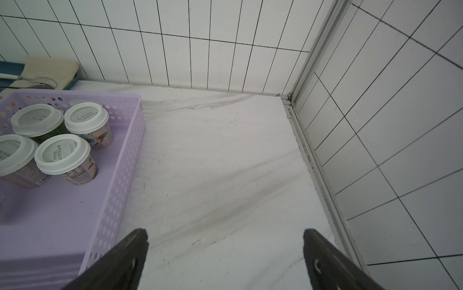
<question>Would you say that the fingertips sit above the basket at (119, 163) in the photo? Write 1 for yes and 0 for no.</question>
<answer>0.</answer>
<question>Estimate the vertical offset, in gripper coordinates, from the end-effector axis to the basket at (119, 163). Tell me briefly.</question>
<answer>Shift 2.3 inches down.</answer>
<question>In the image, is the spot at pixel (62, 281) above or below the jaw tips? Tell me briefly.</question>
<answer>In the image, the spot at pixel (62, 281) is below the jaw tips.</answer>
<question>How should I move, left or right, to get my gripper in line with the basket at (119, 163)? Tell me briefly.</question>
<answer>Measured against the claw, the basket at (119, 163) lies left.</answer>
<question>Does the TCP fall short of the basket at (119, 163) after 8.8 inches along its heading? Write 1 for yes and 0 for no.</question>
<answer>0</answer>
